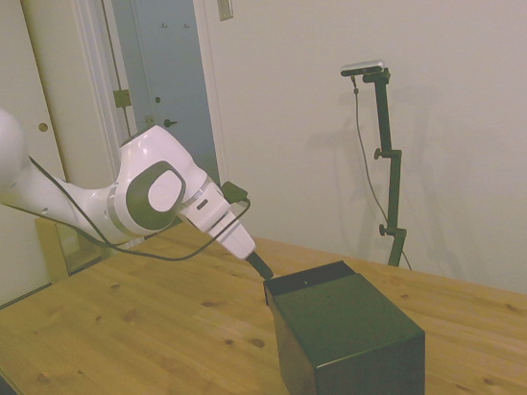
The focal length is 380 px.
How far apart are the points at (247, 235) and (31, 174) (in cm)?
32.4
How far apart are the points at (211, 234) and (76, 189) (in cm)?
22.2
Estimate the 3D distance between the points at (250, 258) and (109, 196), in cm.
25.9
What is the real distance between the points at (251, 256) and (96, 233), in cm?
25.8
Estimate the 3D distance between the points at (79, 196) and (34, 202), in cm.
7.2
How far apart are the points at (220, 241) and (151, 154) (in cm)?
17.3
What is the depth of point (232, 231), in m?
0.597
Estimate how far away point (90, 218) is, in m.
0.584
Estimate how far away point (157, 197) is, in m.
0.539
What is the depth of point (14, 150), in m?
0.424
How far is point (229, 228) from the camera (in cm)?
59.7
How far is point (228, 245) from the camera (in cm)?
59.7
